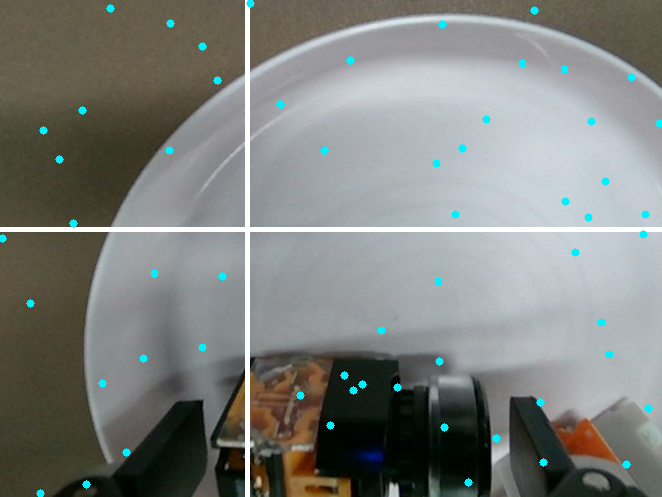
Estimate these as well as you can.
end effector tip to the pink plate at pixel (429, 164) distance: 8 centimetres
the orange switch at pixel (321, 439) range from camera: 12 centimetres
